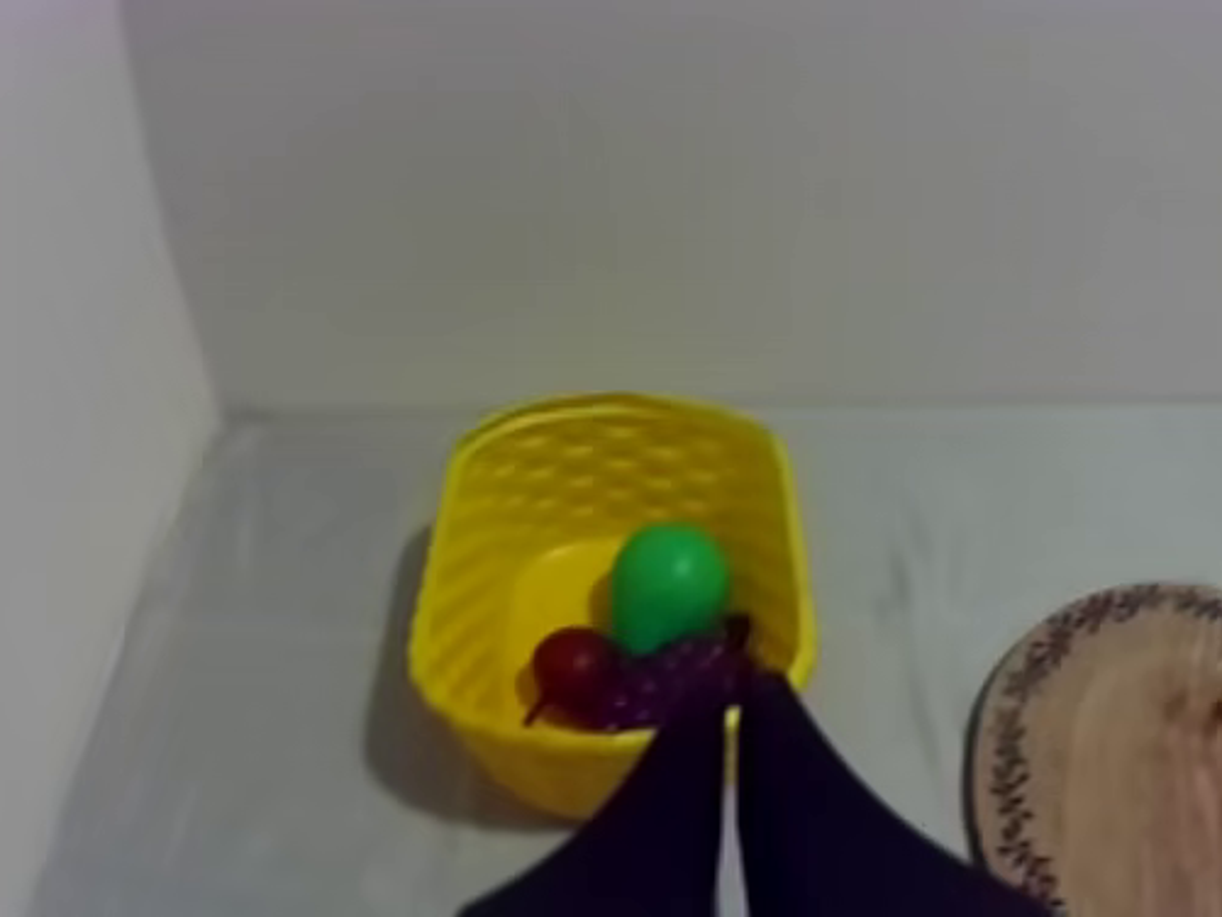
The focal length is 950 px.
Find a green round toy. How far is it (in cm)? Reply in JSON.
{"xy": [671, 581], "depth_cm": 53.4}
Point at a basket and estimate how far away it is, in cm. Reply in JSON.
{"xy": [576, 469], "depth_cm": 58.1}
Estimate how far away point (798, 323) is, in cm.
69.6
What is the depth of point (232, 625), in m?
0.565
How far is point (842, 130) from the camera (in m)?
0.601
